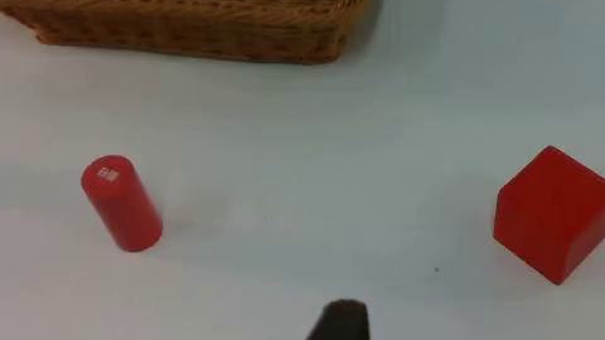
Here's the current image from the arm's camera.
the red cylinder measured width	1.1 inches.
